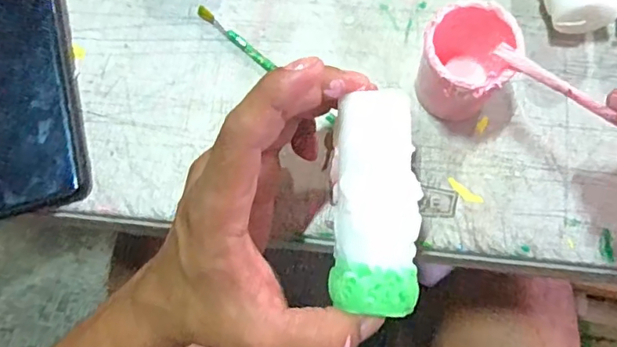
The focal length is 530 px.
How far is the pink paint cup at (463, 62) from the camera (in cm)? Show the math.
Edges: (467, 1), (467, 124)
Physical size ≈ 7.1 cm
Size in the image = 124 - 1 = 123 px
Depth = focal length · physical size / size in the image = 530 · 7.1 / 123 = 30.6 cm
